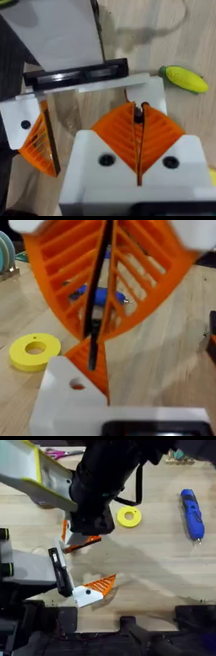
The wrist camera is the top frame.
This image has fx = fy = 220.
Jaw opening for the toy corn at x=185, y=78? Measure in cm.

Width-wise, the toy corn at x=185, y=78 comes in at 3.4 centimeters.

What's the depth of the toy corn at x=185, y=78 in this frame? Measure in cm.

Looking through the camera, the toy corn at x=185, y=78 is about 38.0 centimeters away.

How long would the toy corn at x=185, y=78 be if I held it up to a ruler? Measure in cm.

Measured end to end, the toy corn at x=185, y=78 is approximately 9.4 centimeters.

